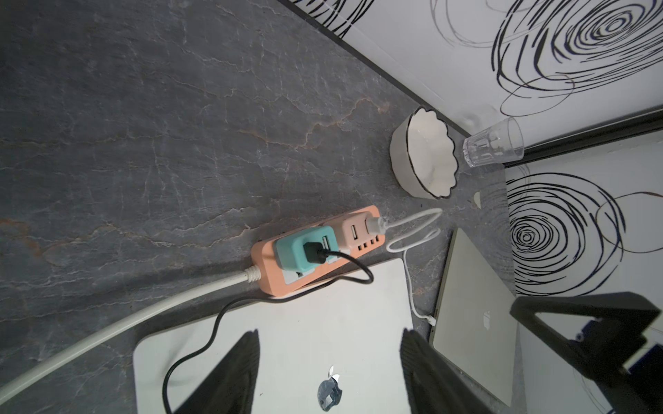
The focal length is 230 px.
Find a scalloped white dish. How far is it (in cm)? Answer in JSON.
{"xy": [424, 164], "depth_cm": 41.0}
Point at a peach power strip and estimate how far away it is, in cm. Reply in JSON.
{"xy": [272, 281], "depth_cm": 20.6}
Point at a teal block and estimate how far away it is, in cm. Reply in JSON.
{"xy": [291, 256], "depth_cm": 17.8}
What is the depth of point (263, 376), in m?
0.208
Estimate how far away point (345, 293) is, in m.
0.270
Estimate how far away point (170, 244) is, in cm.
19.2
